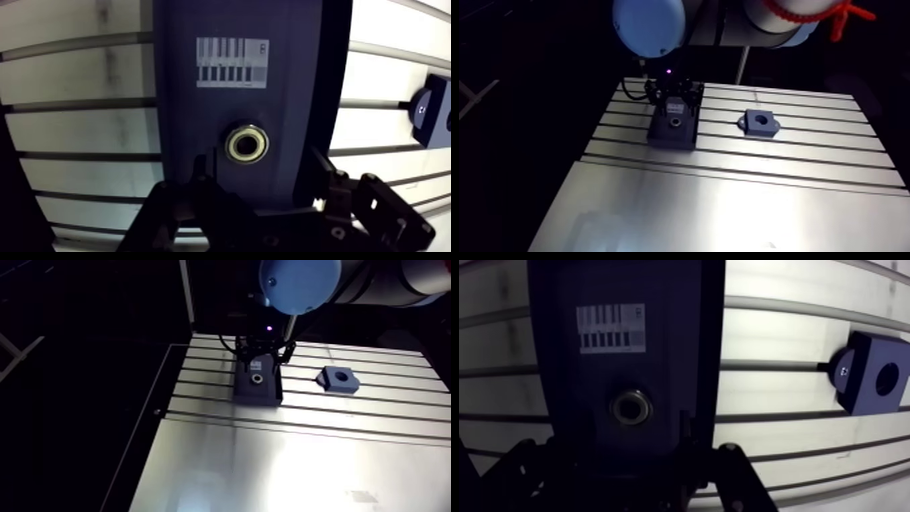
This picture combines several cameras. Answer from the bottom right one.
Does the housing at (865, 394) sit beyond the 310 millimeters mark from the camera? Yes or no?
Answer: no
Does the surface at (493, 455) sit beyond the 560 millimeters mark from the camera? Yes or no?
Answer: no
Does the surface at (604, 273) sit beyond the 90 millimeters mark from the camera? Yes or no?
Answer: yes
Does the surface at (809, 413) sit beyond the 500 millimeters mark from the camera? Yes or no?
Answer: no
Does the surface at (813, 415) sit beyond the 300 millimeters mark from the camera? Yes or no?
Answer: no
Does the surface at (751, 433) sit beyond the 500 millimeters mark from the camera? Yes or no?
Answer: no
